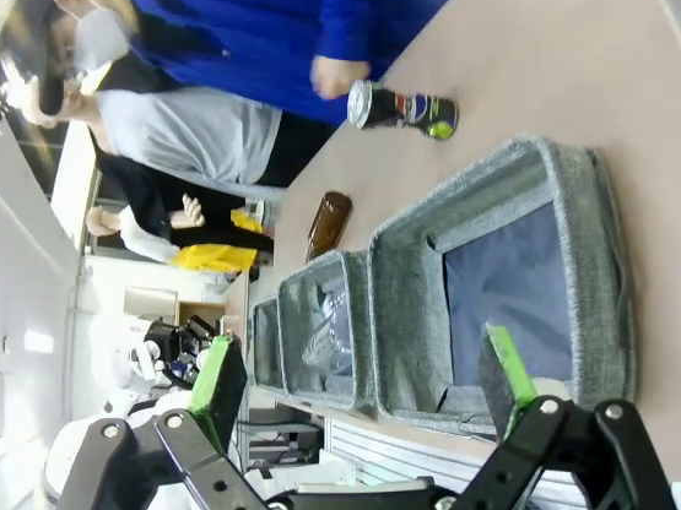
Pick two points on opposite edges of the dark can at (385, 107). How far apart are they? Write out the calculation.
Actual span ≈ 14.1 cm
Edge pixels: (347, 102), (458, 118)
Span in pixels = √((458 - 347)² + (118 - 102)²) = 112 px
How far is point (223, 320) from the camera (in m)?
2.53
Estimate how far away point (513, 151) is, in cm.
33.1
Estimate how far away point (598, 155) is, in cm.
33.7
